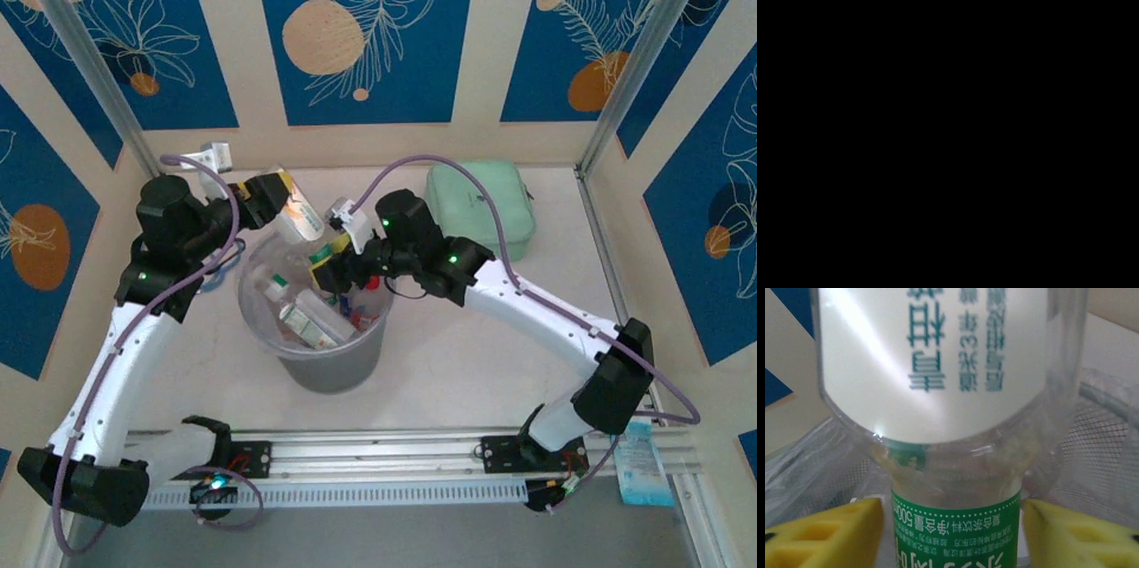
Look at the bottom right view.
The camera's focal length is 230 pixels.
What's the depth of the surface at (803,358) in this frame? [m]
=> It's roughly 0.509 metres from the lens.
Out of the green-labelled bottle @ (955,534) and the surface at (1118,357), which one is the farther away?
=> The surface at (1118,357) is the more distant one.
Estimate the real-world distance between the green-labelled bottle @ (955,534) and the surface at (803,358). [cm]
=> Looks like 58.1 centimetres.
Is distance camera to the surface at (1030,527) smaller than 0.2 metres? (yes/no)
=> yes
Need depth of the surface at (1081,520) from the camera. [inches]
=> I'd say 2.9 inches.
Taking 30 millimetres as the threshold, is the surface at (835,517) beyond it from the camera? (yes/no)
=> yes
